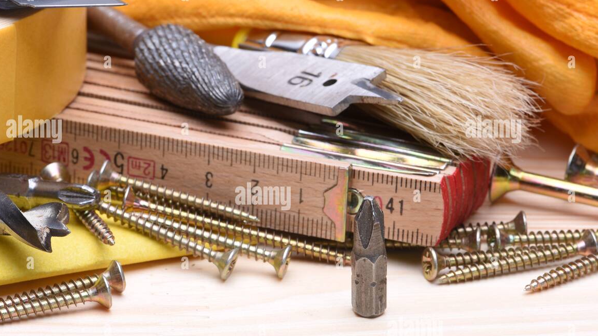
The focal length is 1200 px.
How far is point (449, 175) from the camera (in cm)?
27.9
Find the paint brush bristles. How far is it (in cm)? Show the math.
Position in the image: (454, 99)
Endpoints: (337, 56), (534, 127)
Size in pixels = √((534 − 337)² + (127 − 56)²) = 209 px
Actual size ≈ 5.1 cm
Depth = focal length × actual size ÷ size in pixels = 1200 × 5.1 ÷ 209 = 29.3 cm
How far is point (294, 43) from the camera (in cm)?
32.2
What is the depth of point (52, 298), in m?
0.264
